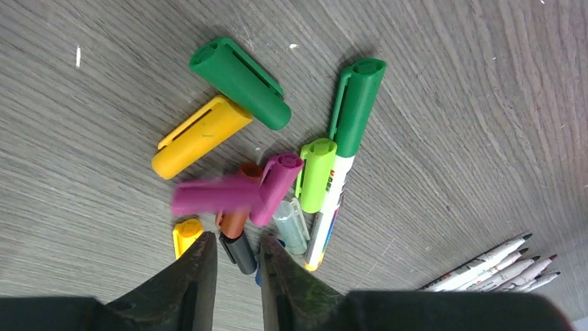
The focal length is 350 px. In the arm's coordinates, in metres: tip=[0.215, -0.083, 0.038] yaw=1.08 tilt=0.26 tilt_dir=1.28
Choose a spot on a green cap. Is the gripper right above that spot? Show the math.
Green cap: pixel (318, 152)
Going straight down, the gripper lands at: (228, 213)
Error right in the image ~ 0.041 m
Error up in the image ~ 0.025 m
Image right, in the arm's axes = (cos(yaw), sin(yaw)) = (cos(1.08), sin(1.08)) = (0.471, 0.882)
Image up, in the arm's axes = (-sin(yaw), cos(yaw)) = (-0.882, 0.471)
Move = error right * image right + error up * image up = 0.041 * (0.471, 0.882) + 0.025 * (-0.882, 0.471) = (-0.003, 0.048) m
Target = tip + move = (0.215, -0.083) + (-0.003, 0.048) = (0.212, -0.035) m
Distance to move = sqrt((-0.003)**2 + 0.048**2) = 0.048 m
Lined up (within 0.02 m)? 0.048 >= 0.02, so no
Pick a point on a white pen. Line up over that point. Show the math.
White pen: pixel (515, 256)
Going straight down, the gripper lands at: (228, 213)
Error right in the image ~ 0.253 m
Error up in the image ~ -0.136 m
Image right, in the arm's axes = (cos(yaw), sin(yaw)) = (cos(1.08), sin(1.08)) = (0.471, 0.882)
Image up, in the arm's axes = (-sin(yaw), cos(yaw)) = (-0.882, 0.471)
Move = error right * image right + error up * image up = 0.253 * (0.471, 0.882) + (-0.136) * (-0.882, 0.471) = (0.239, 0.159) m
Target = tip + move = (0.215, -0.083) + (0.239, 0.159) = (0.454, 0.076) m
Distance to move = sqrt(0.239**2 + 0.159**2) = 0.287 m
Already lined up (within 0.02 m)? 0.287 >= 0.02, so no
